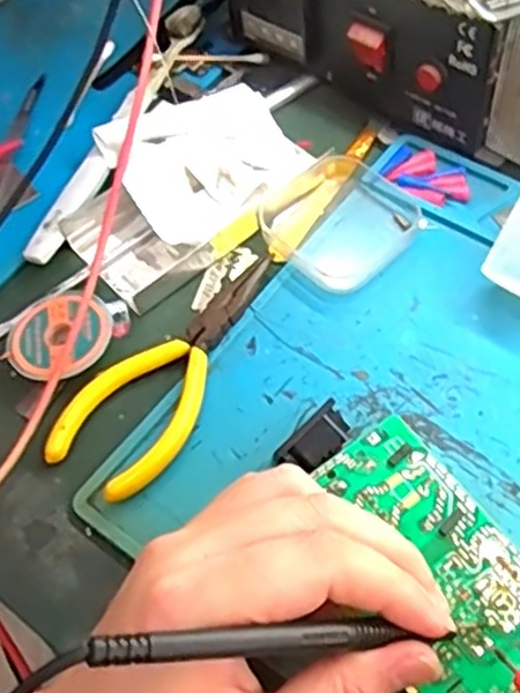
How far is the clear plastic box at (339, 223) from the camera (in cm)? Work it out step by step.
Endpoints: (283, 185), (391, 262)
True span ≈ 6.4 cm
Span in pixels = sqrt((391 - 283)^2 + (262 - 185)^2) = 133 px
Focal length ≈ 780 px
Depth = focal length * true span / span in pixels = 780 * 6.4 / 133 = 37.5 cm
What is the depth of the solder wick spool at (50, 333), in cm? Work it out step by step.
Endpoints: (8, 337), (111, 337)
True span ≈ 4.6 cm
Span in pixels = 111 - 8 = 103 px
Depth = focal length * true span / span in pixels = 780 * 4.6 / 103 = 34.8 cm
